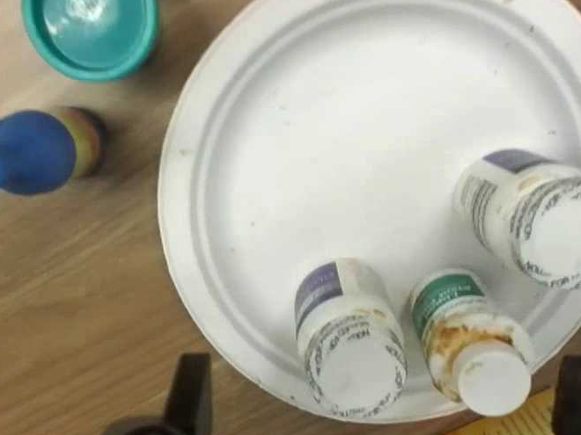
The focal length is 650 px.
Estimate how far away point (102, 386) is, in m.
0.35
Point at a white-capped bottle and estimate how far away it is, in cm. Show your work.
Pixel: (478, 351)
Edge pixels: (431, 379), (503, 313)
Apparent span = √((503 − 431)² + (379 − 313)²) = 98 px
Physical span ≈ 4.0 cm
Depth = focal length × physical span ÷ apparent span = 650 × 4.0 ÷ 98 = 26.5 cm
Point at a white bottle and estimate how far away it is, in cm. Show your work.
Pixel: (548, 219)
Edge pixels: (515, 268), (567, 166)
Apparent span = √((567 − 515)² + (268 − 166)²) = 114 px
Physical span ≈ 4.3 cm
Depth = focal length × physical span ÷ apparent span = 650 × 4.3 ÷ 114 = 24.5 cm
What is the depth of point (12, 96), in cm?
30.4
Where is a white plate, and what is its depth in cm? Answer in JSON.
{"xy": [385, 71], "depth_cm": 29.5}
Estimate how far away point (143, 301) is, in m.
0.34
